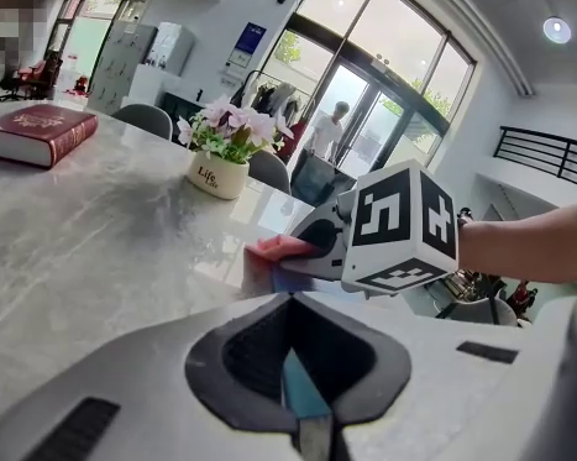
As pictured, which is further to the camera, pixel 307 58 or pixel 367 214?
pixel 307 58

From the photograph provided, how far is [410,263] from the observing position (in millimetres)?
104

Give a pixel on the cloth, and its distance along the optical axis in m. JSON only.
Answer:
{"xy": [281, 250], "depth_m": 0.216}

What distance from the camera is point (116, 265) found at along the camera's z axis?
0.488 ft

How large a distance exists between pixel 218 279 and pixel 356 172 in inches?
134.18

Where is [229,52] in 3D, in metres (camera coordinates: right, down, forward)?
(-0.866, -2.519, 1.887)

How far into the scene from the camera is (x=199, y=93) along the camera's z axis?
212.7 centimetres

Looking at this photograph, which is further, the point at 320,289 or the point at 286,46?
the point at 286,46

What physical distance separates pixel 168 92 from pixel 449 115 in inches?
197.59

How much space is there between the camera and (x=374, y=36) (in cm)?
194.6

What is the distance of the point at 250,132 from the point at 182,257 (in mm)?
229

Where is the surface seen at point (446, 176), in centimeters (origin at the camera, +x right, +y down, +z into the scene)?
(303.3, -93.5, 284.7)

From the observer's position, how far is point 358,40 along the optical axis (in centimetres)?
200.0

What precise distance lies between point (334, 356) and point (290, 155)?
278.0 centimetres

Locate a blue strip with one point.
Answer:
[299, 384]

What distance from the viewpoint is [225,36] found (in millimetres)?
1746

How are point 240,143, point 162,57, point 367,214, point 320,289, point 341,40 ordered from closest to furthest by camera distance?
point 367,214 → point 320,289 → point 240,143 → point 162,57 → point 341,40

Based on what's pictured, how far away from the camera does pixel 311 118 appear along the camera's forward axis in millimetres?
2694

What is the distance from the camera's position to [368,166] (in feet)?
10.198
